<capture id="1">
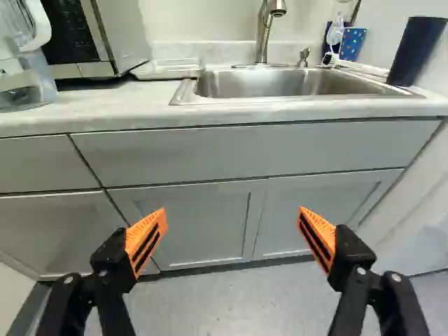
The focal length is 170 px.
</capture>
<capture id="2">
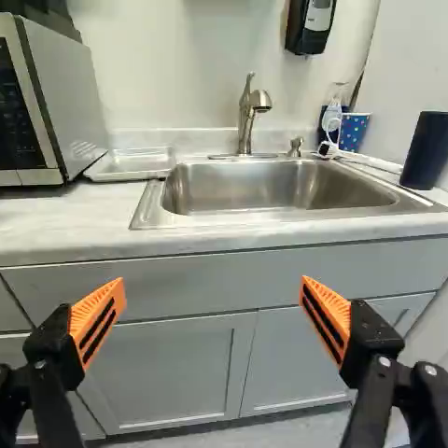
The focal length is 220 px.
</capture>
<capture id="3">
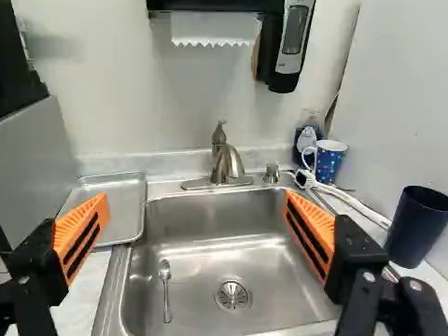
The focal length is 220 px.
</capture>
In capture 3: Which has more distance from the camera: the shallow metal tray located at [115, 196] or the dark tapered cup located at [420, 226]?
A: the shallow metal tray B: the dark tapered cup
A
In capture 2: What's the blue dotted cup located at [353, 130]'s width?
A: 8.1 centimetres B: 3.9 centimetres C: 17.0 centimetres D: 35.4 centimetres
A
